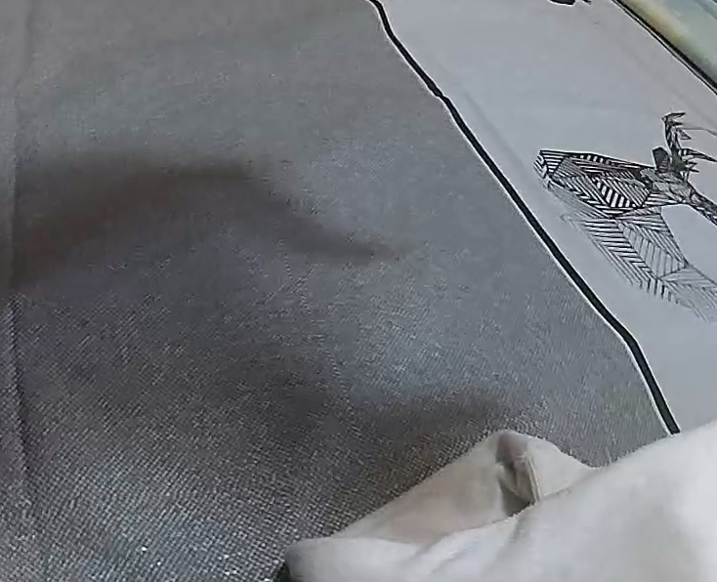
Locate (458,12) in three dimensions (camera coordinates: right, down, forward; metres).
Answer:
(0.062, -0.196, 0.480)

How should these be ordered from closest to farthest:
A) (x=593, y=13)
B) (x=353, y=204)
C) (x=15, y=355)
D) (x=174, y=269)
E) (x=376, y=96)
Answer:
(x=15, y=355) → (x=174, y=269) → (x=353, y=204) → (x=376, y=96) → (x=593, y=13)

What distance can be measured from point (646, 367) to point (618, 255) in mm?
70

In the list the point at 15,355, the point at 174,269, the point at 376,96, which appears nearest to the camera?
the point at 15,355

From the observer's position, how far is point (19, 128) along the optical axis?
261mm

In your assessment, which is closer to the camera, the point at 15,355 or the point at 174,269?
the point at 15,355

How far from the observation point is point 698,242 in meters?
0.343

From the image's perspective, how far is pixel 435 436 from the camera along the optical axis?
0.203 meters

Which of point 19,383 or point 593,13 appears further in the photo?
point 593,13

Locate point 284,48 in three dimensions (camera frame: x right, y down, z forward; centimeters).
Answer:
(-4.0, -12.6, 36.3)

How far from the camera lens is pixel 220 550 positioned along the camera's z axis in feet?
0.522

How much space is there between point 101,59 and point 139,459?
216mm

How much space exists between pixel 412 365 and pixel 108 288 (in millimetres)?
95

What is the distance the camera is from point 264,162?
28.2cm

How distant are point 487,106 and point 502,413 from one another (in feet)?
0.689

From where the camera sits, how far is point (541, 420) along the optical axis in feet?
0.717

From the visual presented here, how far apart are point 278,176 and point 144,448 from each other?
5.22 inches

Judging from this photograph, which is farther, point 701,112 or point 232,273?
point 701,112

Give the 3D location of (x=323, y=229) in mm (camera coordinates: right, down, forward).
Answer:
(-12, -22, 259)

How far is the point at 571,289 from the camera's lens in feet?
0.906

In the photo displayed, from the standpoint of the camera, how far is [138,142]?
27.1cm

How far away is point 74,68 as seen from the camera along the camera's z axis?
0.303 m

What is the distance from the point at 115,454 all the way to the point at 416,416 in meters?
0.085
